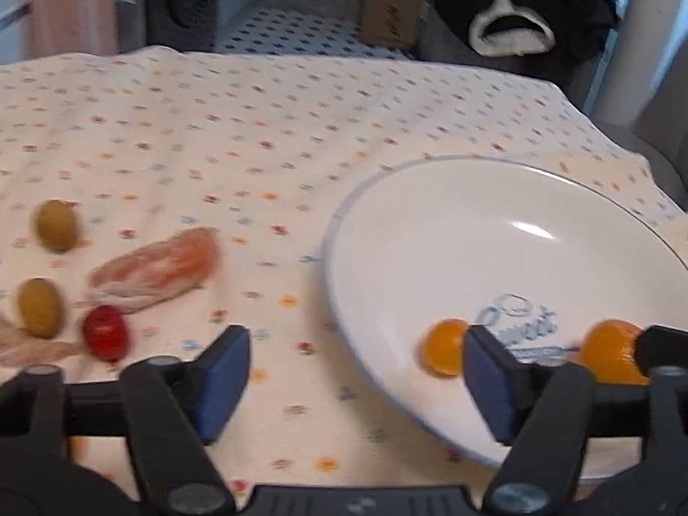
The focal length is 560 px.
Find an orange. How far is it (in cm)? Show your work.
Pixel: (440, 351)
Edge pixels: (438, 374), (446, 319)
Size in pixels = sqrt((446 - 438)^2 + (374 - 319)^2) = 56 px
Real size ≈ 2.4 cm
Distance = focal length * real size / size in pixels = 560 * 2.4 / 56 = 24.0 cm
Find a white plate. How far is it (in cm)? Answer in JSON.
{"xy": [519, 250], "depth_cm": 30.8}
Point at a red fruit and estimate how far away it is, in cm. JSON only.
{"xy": [106, 334], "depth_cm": 21.4}
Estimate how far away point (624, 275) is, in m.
0.29
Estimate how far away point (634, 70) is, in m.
1.17
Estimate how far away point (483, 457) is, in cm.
17.8
